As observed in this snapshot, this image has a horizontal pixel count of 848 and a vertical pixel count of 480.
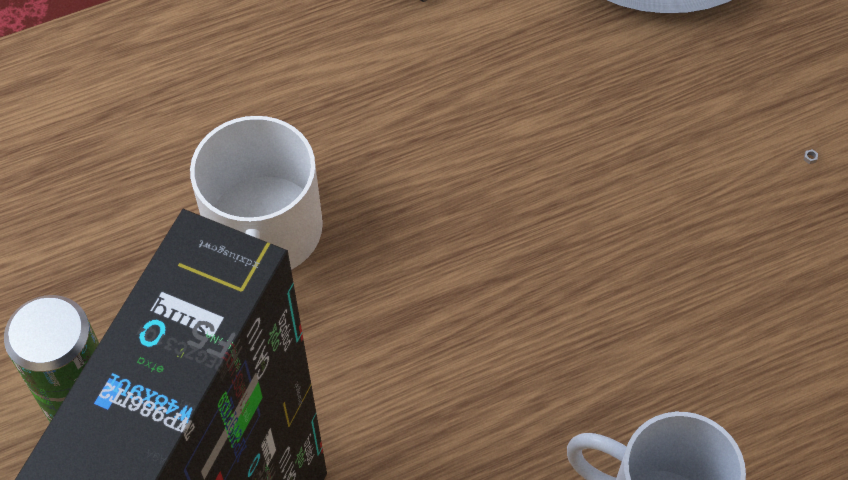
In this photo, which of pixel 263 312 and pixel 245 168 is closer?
pixel 263 312

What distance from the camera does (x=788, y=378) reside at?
1.012m

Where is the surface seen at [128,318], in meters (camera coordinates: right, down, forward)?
(-0.142, 0.038, 0.681)

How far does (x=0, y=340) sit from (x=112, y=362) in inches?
15.46

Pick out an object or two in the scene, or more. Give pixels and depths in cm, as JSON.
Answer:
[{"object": "mug", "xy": [260, 183], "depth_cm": 108.9}]

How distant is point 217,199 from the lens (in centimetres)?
108.0

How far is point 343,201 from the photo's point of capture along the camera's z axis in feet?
3.561

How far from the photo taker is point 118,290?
104.8 centimetres

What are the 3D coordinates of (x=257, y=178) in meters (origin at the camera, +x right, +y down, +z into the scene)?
(-0.129, -0.047, 1.091)

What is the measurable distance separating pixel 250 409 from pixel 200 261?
0.092 metres

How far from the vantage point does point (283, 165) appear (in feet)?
3.520

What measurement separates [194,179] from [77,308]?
14.8 centimetres

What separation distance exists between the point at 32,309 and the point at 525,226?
1.235ft

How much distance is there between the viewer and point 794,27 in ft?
3.830

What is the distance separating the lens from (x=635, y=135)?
3.658ft

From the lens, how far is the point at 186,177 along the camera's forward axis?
1097 mm

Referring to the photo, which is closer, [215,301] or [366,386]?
[215,301]

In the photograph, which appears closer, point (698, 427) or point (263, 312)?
point (263, 312)
